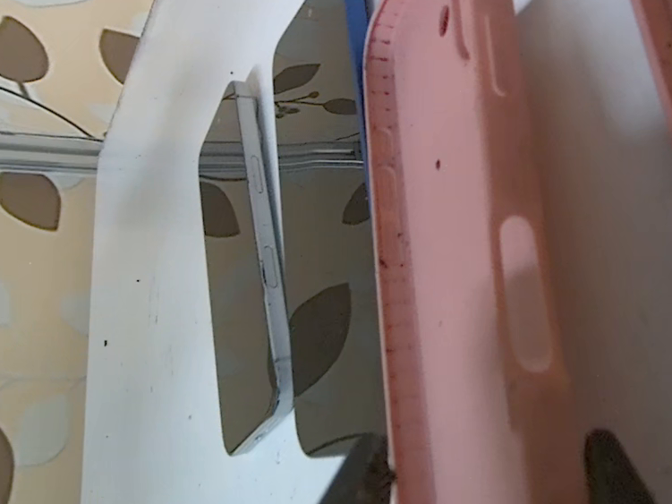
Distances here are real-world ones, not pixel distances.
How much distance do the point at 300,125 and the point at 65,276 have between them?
0.688 metres

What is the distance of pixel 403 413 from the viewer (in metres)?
0.147

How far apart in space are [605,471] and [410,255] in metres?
0.081

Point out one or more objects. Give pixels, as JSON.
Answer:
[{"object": "pink case", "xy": [467, 207]}]

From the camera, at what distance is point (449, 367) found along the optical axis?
13.2cm

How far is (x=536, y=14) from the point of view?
127 millimetres

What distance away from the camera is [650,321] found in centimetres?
10.3

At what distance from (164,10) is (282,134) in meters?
0.335

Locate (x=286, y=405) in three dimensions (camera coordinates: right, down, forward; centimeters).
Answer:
(-1.4, 5.1, 24.9)

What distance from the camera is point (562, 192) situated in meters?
0.122

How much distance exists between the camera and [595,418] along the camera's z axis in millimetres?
116

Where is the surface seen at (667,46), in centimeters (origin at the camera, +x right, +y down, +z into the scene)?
(5.7, -3.2, 9.1)

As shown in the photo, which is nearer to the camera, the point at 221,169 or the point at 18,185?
the point at 221,169

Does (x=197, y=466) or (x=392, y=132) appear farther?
(x=197, y=466)

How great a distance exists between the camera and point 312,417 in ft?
0.713

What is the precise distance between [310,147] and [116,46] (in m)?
0.545

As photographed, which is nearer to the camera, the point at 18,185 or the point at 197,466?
the point at 197,466

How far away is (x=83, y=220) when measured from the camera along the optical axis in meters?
0.873
